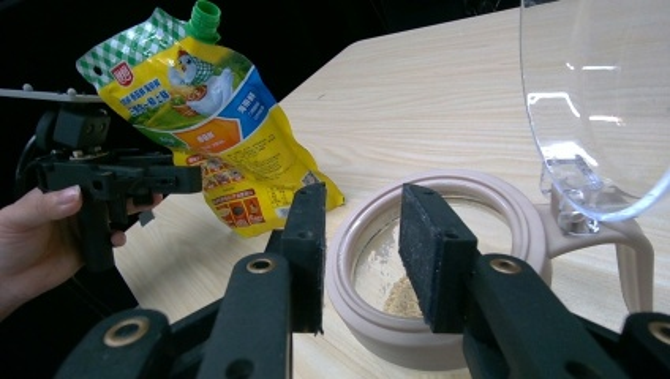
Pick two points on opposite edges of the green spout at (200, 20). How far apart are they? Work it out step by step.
True size ≈ 1.9 cm
Opposite edges: (189, 20), (219, 22)
Size in the image = √((219 − 189)² + (22 − 20)²) = 30 px
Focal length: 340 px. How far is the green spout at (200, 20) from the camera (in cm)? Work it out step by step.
Depth = focal length × true size / size in the image = 340 × 1.9 / 30 = 21.5 cm
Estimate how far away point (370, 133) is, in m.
0.399
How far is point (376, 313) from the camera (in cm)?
11.2
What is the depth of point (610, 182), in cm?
8.9
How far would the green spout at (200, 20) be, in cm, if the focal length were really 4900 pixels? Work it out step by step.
Depth = focal length × true size / size in the image = 4900 × 1.9 / 30 = 310.3 cm
